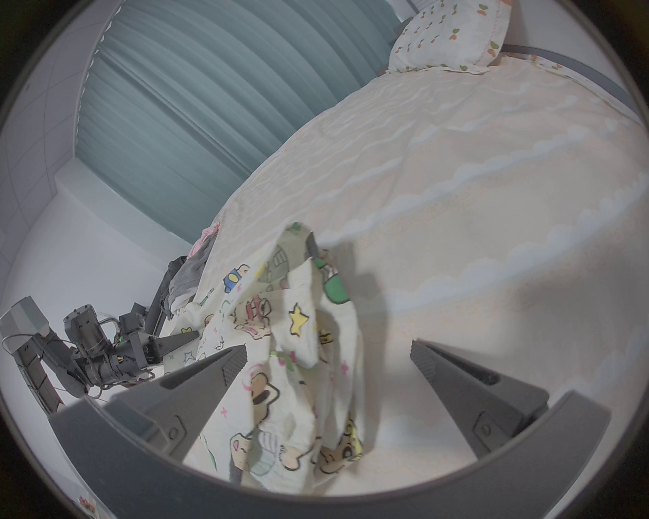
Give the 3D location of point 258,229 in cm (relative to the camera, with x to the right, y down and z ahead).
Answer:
(-13.5, -6.4, 34.2)

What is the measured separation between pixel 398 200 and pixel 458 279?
8.5 centimetres

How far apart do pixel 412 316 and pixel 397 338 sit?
0.016 m

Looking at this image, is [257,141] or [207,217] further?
[207,217]

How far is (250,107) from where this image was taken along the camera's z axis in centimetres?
100.0

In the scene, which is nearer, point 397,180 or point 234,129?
point 397,180

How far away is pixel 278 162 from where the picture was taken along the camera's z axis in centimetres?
72.4

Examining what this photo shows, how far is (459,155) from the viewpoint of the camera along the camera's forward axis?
0.379 ft

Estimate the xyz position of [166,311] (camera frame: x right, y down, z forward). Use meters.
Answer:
(-0.727, 0.234, 0.621)

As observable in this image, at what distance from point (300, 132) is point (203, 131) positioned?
100.8 centimetres

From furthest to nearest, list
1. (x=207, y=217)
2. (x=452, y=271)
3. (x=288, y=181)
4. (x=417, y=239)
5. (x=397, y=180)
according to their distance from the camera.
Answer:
(x=207, y=217)
(x=288, y=181)
(x=397, y=180)
(x=417, y=239)
(x=452, y=271)

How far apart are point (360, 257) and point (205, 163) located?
188.7 centimetres

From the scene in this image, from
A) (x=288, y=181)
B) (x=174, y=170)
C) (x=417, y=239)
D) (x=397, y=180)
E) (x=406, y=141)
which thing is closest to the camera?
(x=417, y=239)

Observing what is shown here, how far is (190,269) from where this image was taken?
0.490 m

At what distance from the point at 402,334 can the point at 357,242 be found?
0.276 ft

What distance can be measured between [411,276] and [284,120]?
1515 mm

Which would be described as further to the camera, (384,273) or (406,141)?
(406,141)

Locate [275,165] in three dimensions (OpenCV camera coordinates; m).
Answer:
(-0.222, -0.433, 0.723)

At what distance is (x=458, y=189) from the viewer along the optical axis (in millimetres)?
107

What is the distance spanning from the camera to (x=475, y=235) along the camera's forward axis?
88mm

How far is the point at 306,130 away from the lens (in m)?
0.796

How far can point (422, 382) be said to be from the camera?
0.071 meters

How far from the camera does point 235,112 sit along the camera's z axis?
1013 millimetres
